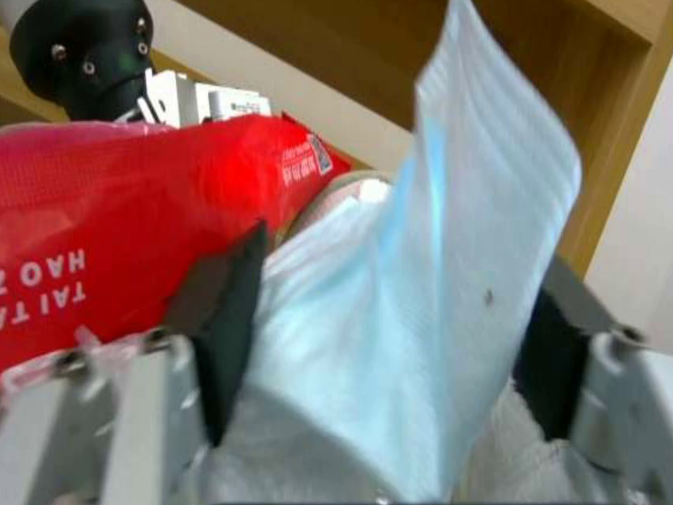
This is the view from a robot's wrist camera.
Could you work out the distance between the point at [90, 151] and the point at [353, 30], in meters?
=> The distance is about 0.658 m.
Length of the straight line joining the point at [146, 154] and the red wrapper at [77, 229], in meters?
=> Just about 0.026 m.
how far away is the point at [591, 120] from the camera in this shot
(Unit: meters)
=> It's roughly 0.444 m from the lens.
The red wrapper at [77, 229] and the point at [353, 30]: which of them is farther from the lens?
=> Farther: the point at [353, 30]
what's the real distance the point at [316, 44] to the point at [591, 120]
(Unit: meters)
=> Estimated: 0.457 m.
